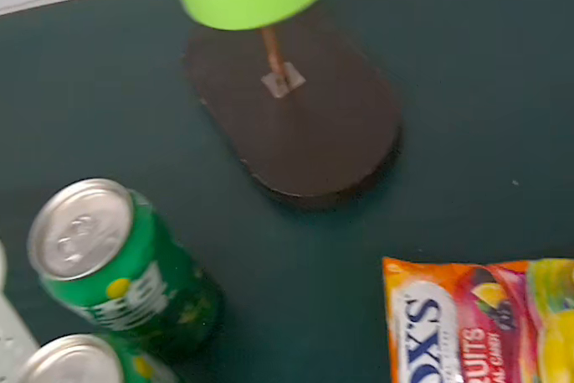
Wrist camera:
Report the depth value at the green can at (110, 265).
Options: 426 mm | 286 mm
286 mm
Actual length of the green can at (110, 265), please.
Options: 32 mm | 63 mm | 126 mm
126 mm
